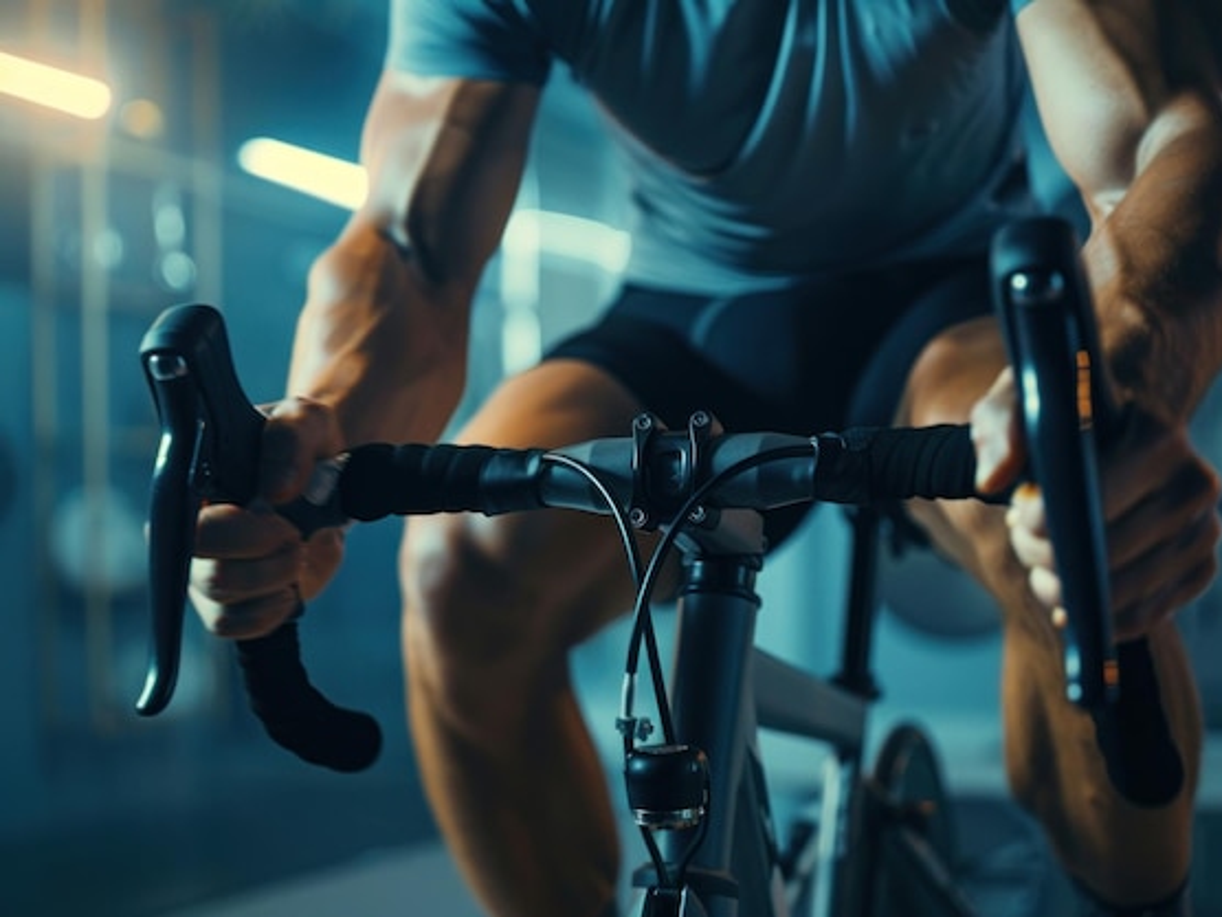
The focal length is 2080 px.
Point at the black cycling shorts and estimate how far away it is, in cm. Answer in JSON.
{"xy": [783, 350], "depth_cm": 139.7}
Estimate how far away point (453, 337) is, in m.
1.324
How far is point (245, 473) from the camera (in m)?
0.954
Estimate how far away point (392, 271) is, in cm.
127.7
